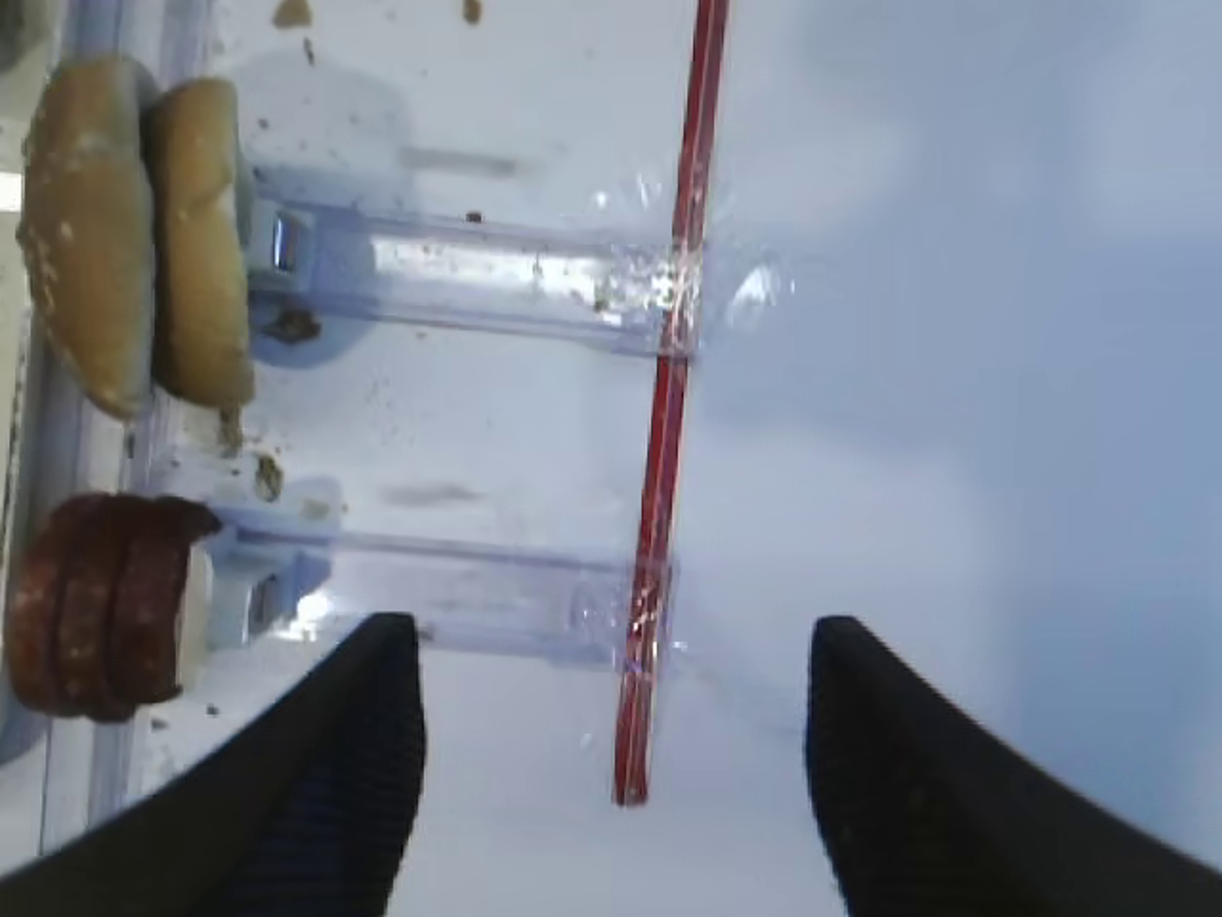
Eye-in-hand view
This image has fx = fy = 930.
**Question:** For my depth test, please say which of the spare patties and the red strip is the farther object.
**Answer:** red strip

**Question:** How long is the spare patties in reality (inches)?
**Answer:** 2.4

**Question:** Tell me how far it is between the spare patties at x=94, y=602 and the red strip at x=663, y=438. I need it in inches.
**Answer:** 6.7

